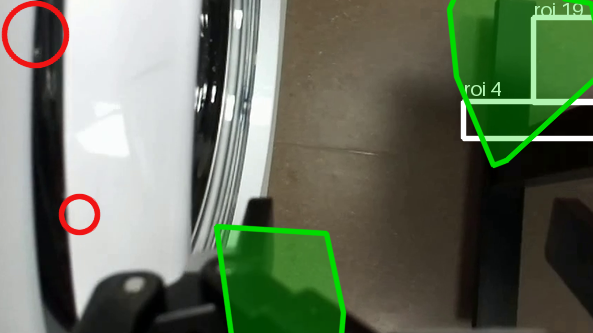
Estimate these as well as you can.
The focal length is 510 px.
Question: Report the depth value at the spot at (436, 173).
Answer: 36 in

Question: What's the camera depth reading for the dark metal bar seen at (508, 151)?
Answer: 32 in

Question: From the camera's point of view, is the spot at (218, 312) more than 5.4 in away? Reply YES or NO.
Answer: NO

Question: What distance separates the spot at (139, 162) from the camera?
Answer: 6 in

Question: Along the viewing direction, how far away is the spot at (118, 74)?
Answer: 6 in

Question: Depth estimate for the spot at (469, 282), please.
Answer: 35 in

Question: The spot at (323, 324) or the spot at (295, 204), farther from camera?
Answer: the spot at (295, 204)

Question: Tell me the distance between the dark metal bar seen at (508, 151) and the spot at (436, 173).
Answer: 6 in

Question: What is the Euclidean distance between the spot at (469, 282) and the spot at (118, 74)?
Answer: 34 in

